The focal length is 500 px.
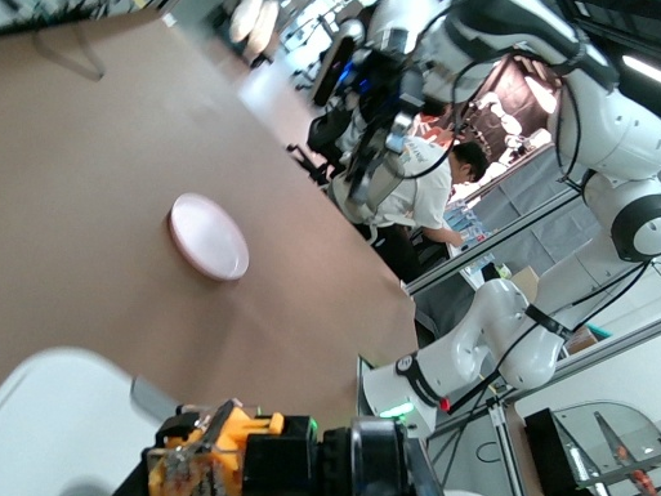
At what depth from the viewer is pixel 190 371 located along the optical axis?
0.740m

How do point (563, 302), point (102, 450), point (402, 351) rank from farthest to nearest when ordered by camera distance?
point (402, 351), point (563, 302), point (102, 450)

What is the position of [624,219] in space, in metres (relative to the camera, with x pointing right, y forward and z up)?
(0.446, 0.766, 0.042)

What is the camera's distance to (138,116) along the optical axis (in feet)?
3.399

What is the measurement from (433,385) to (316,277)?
402mm

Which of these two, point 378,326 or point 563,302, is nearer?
point 563,302

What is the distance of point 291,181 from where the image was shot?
60.16 inches

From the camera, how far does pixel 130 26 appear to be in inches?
48.96

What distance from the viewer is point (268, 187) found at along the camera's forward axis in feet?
4.454

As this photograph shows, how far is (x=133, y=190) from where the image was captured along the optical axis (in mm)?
884

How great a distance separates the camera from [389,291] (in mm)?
1662

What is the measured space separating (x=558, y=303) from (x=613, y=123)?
359mm

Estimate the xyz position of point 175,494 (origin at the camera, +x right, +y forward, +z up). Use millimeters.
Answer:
(-40, 125, -64)

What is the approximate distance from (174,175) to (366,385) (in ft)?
2.044

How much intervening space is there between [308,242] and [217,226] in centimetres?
38.6

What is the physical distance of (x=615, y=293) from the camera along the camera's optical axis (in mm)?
880

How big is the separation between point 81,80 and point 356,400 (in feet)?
2.791

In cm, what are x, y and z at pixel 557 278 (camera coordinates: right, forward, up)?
(42.1, 93.1, -5.8)

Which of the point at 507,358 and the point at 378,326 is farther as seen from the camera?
the point at 378,326

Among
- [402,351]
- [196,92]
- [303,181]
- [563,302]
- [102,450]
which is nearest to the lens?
[102,450]

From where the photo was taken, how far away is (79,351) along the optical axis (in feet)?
1.999

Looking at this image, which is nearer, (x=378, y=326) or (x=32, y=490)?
(x=32, y=490)

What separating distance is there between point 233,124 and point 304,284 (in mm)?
524
